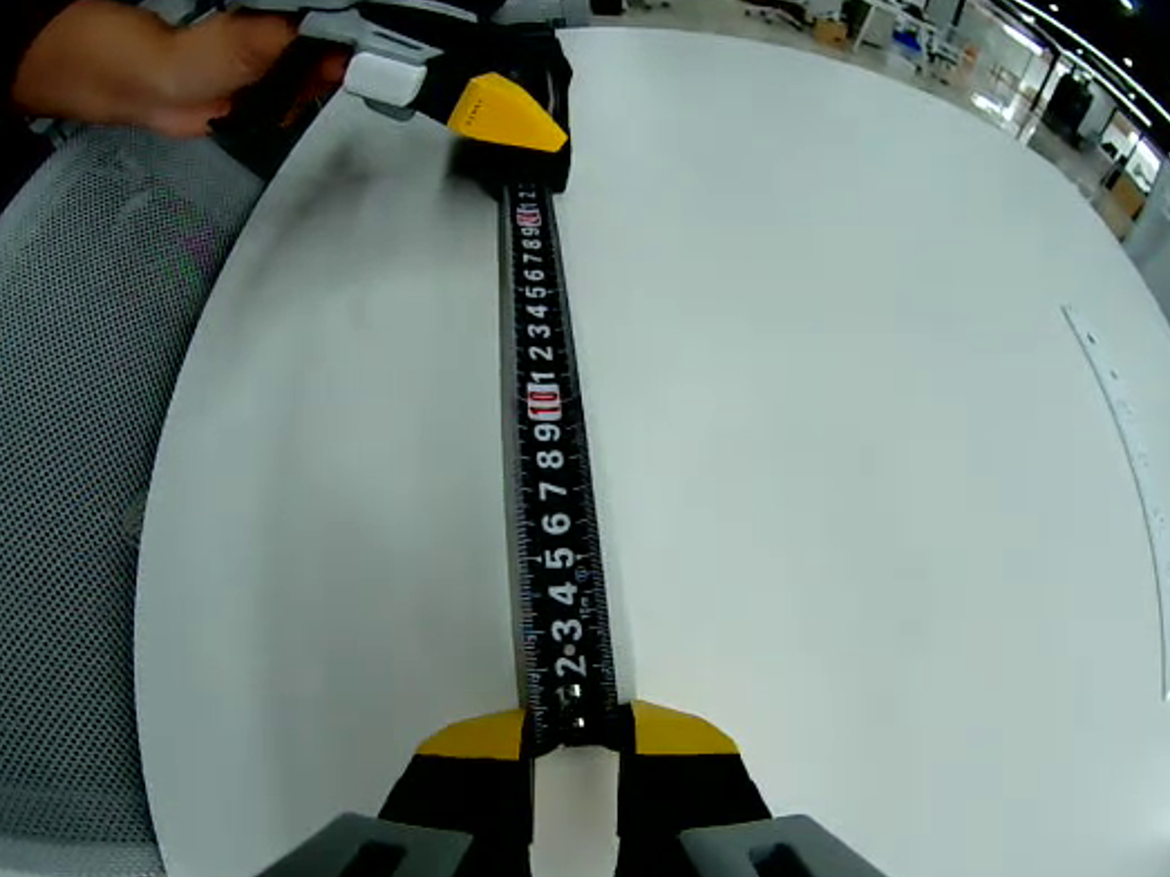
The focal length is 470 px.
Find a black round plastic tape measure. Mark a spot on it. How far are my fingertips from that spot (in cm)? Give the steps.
Where the fingertips would meet: at (590, 688), depth ~ 12.5 cm
Black round plastic tape measure: at (569, 685), depth ~ 10.7 cm
Ahead = object depth - fingertip depth = 10.7 - 12.5 = -1.8 cm
Right of the fingertips ~ -0.6 cm
Down from the fingertips ~ -1.0 cm
Distance = sqrt(ahead**2 + right**2 + down**2) = sqrt((-1.8)**2 + (-0.6)**2 + (-1.0)**2) = 2.1 cm
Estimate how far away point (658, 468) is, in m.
0.149
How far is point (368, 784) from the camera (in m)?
0.115
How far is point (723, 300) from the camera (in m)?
0.173
